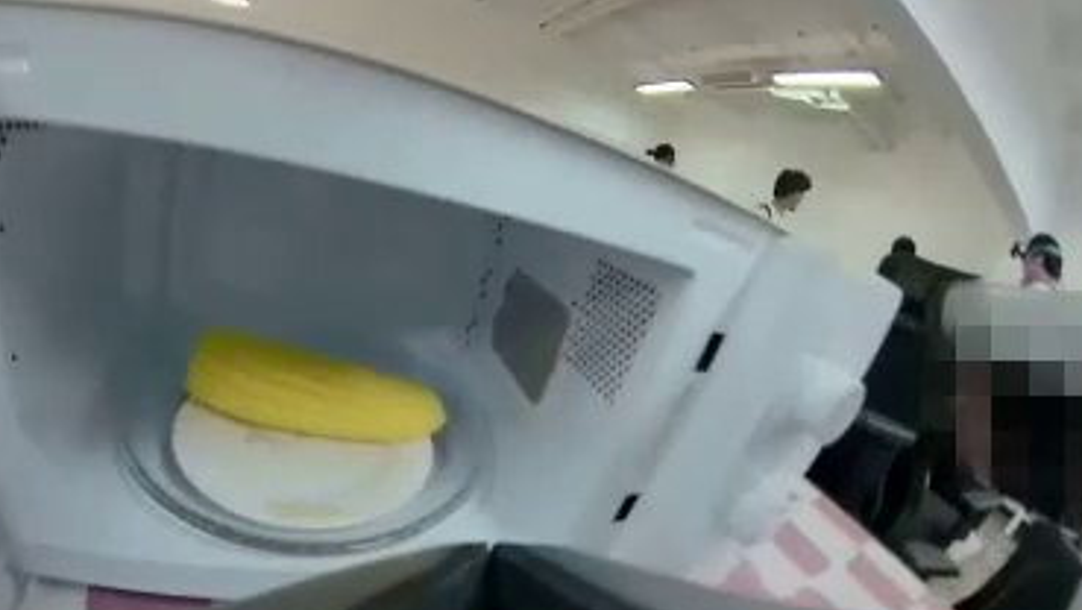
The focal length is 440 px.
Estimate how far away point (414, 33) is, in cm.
463.1
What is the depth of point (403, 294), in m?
0.428
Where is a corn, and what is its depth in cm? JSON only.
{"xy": [271, 385], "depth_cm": 23.7}
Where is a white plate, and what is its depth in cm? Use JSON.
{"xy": [277, 479], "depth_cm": 21.4}
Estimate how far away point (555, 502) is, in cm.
24.4
